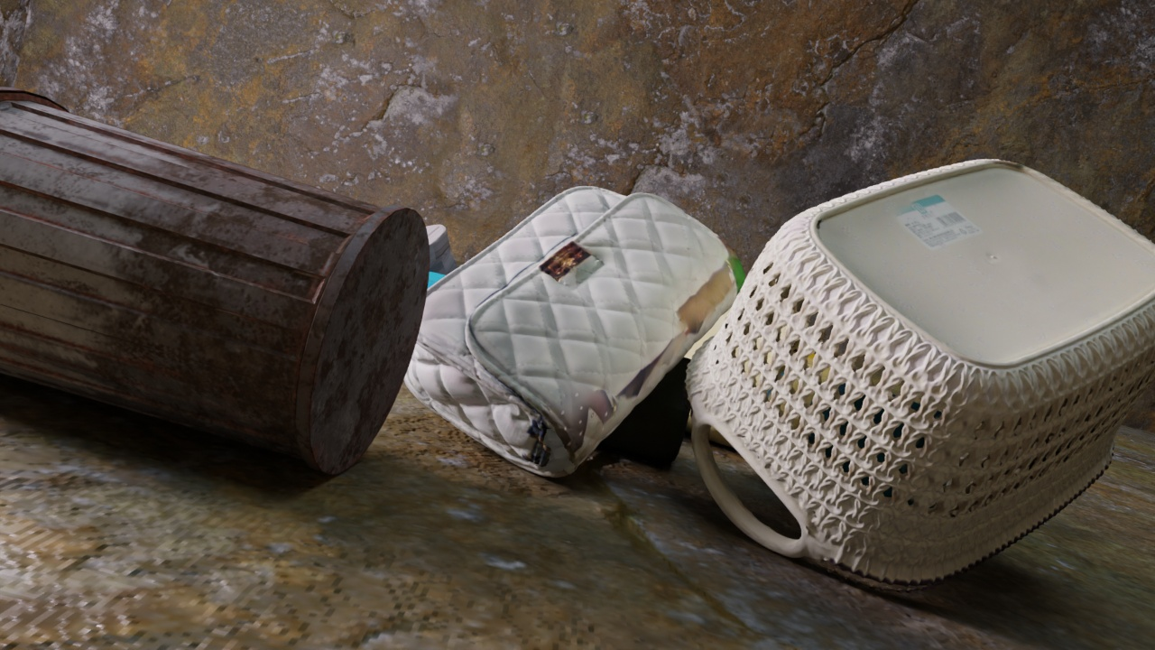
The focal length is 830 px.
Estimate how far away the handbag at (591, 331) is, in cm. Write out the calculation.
Endpoints: (675, 205), (460, 430)
Physical span ≈ 18.6 cm
Span in the image = √((675 - 460)² + (430 - 205)²) = 311 px
Depth = focal length × physical span / span in the image = 830 × 18.6 / 311 = 49.6 cm
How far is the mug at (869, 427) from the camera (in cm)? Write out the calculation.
Endpoints: (755, 427), (956, 427)
Physical span ≈ 13.9 cm
Span in the image = 956 - 755 = 201 px
Depth = focal length × physical span / span in the image = 830 × 13.9 / 201 = 57.4 cm
